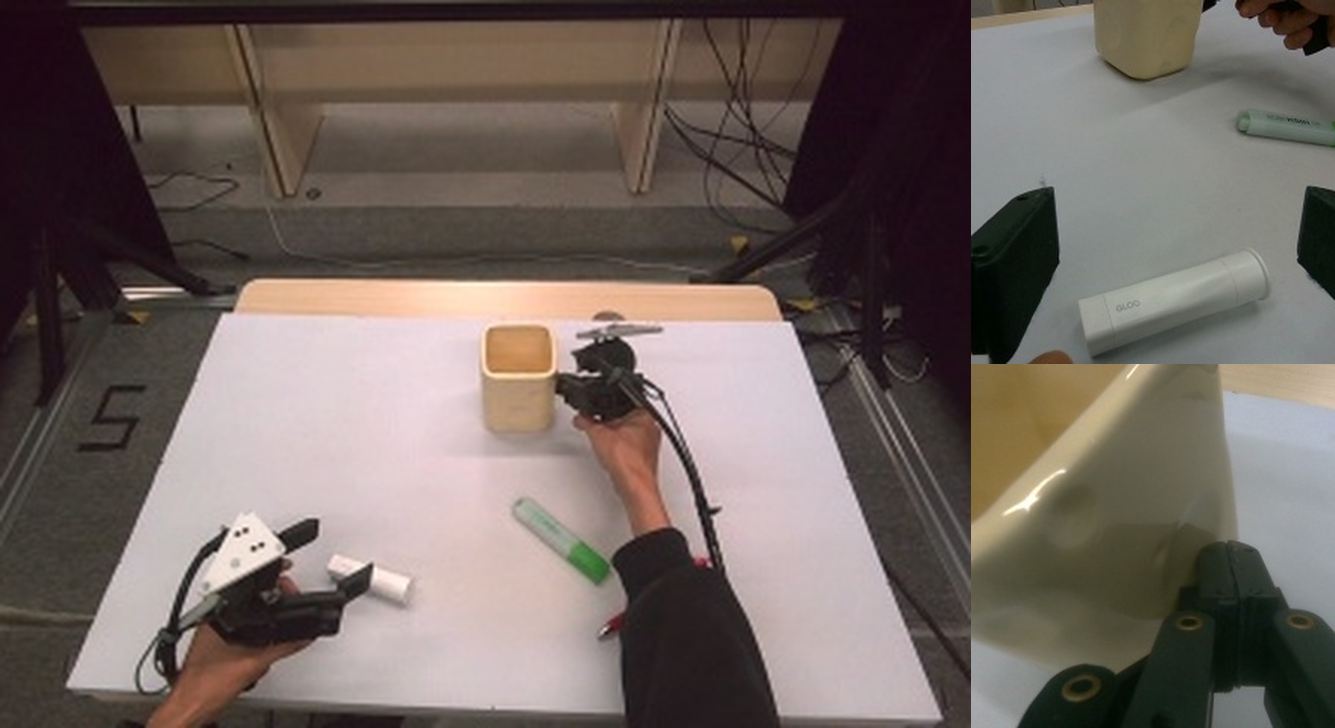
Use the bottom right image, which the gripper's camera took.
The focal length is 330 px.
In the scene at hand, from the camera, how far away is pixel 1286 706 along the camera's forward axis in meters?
0.064

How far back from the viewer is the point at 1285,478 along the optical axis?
17.8 cm

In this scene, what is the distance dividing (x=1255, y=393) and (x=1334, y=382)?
0.060 meters

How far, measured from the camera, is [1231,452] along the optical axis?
0.652 ft

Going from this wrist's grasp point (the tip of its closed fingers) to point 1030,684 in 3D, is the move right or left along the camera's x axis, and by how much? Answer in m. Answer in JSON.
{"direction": "left", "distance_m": 0.078}

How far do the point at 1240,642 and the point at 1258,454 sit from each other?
0.146 metres

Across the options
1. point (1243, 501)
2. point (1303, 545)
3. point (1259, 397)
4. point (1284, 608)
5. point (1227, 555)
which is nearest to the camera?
point (1284, 608)

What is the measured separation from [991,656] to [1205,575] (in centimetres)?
12.9

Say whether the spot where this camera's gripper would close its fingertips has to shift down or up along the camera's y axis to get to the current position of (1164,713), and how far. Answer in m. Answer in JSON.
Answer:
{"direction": "down", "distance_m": 0.017}

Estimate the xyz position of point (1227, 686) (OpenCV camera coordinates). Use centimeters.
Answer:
(1.8, 3.3, 7.6)

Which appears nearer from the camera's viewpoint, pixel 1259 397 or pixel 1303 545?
pixel 1303 545

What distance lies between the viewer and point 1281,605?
0.250 ft

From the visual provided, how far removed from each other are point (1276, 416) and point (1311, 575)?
11.7cm

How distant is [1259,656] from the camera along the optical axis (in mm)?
76

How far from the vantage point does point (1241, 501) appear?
0.581ft

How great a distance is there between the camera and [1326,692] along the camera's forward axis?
4.9 centimetres

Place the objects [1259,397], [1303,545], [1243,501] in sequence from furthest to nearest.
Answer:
[1259,397]
[1243,501]
[1303,545]

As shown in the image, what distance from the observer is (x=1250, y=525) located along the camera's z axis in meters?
0.167

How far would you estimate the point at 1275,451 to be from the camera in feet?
0.625

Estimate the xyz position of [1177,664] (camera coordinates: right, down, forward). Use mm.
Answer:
(5, 22, 60)

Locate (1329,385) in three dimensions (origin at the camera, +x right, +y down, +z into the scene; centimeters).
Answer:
(13.6, -12.4, 23.7)

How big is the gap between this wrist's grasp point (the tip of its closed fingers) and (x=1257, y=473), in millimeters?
97

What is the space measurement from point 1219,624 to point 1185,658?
18mm

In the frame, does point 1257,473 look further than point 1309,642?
Yes

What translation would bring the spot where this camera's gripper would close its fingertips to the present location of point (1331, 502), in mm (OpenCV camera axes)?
(69, -31, 51)

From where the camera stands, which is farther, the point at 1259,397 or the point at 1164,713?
the point at 1259,397

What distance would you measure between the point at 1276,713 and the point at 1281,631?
19 millimetres
